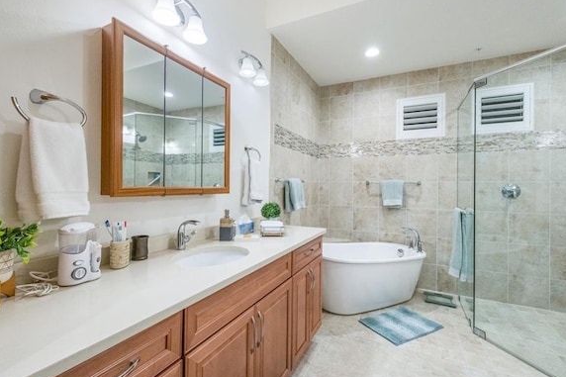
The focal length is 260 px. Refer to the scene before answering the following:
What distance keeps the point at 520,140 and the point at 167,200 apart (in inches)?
123

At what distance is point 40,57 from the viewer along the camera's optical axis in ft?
3.00

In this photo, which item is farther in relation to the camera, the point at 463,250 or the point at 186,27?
the point at 463,250

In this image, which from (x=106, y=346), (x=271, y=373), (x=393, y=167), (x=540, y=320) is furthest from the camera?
(x=393, y=167)

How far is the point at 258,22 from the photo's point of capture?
2192mm

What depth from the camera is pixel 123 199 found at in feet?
3.87

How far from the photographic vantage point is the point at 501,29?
7.39ft

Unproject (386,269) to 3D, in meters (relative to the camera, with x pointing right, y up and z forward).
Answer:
(0.99, -0.78, 2.45)

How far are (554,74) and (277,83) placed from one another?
2415mm

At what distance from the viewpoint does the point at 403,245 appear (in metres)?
2.99

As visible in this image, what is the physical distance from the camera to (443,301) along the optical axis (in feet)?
8.87

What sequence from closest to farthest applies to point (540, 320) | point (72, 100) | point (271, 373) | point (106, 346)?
point (106, 346) < point (72, 100) < point (271, 373) < point (540, 320)

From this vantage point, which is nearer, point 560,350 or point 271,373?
point 271,373

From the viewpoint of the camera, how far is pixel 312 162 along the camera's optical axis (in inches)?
129

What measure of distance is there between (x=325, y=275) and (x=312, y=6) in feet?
7.69

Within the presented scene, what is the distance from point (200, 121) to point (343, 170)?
2.23 meters

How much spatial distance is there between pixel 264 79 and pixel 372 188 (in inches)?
76.1

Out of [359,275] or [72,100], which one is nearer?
[72,100]

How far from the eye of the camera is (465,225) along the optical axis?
250 centimetres

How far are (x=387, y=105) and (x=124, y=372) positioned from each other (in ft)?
11.1

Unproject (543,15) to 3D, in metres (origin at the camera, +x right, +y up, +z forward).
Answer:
(2.08, 1.38, 2.06)

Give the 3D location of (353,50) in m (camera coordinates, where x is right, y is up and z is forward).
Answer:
(0.72, 1.40, 2.65)

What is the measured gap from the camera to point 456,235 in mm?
2538
